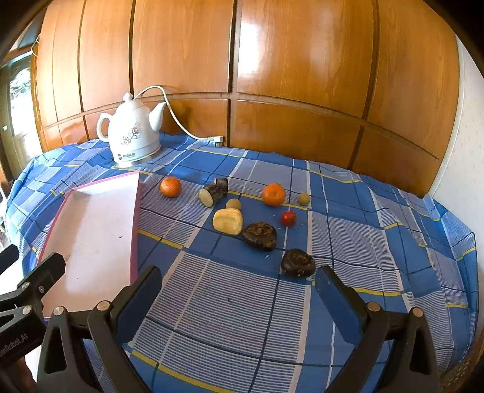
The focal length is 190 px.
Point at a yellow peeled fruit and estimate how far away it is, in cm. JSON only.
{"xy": [227, 221], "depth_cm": 27.3}
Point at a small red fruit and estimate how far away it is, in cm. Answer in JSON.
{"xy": [289, 217], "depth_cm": 29.0}
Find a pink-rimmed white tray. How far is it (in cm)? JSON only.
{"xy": [93, 229], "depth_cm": 25.1}
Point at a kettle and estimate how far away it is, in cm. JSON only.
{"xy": [133, 130], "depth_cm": 38.2}
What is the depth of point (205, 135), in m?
0.56
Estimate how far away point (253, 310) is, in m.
0.19
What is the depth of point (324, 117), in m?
0.43
